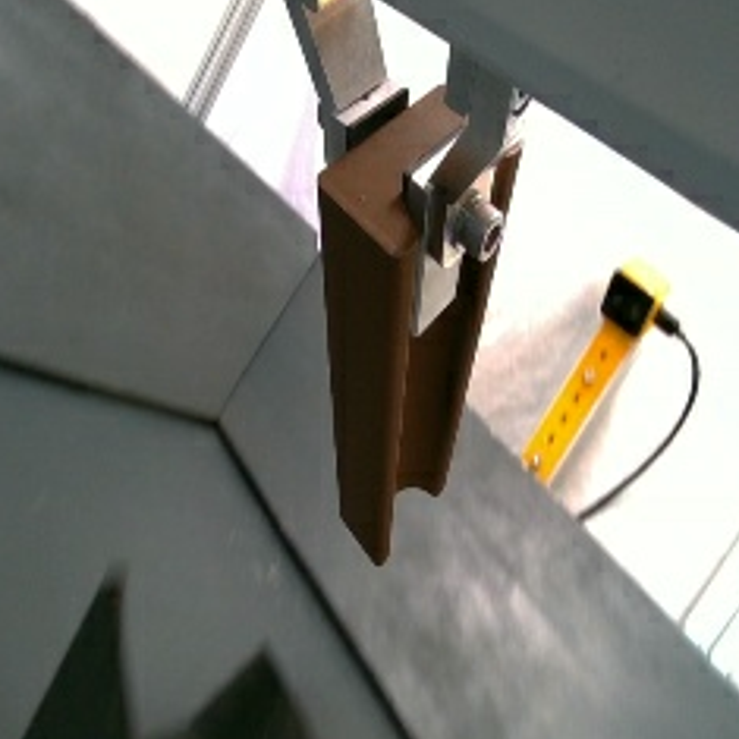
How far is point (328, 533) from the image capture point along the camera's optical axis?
386 mm

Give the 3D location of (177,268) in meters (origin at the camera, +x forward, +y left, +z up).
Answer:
(0.415, 0.163, 0.064)

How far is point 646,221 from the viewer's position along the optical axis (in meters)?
0.513

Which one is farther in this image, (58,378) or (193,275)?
(193,275)

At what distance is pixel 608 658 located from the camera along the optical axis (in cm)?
35.0

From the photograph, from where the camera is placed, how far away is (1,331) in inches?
11.64

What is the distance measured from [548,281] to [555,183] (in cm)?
9.4

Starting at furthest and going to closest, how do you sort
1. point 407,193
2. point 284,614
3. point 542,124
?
1. point 542,124
2. point 284,614
3. point 407,193

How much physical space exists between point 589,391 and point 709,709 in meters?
0.217

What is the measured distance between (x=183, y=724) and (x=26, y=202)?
0.263 meters

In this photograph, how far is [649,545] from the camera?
0.467m

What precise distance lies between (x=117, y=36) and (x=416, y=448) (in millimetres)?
865

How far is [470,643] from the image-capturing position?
34.7 cm

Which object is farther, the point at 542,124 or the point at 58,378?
the point at 542,124

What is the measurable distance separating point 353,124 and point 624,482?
1.513ft

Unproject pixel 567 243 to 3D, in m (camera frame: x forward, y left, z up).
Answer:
(0.540, -0.216, 0.103)

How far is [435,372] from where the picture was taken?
0.600ft

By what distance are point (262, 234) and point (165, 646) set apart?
0.347 m

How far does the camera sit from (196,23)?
0.885m

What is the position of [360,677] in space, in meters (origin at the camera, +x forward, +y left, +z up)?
(0.334, 0.006, -0.158)

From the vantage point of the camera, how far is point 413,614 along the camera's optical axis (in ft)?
1.162

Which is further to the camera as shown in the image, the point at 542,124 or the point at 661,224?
the point at 542,124

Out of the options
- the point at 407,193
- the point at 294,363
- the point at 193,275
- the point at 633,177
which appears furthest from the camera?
the point at 633,177
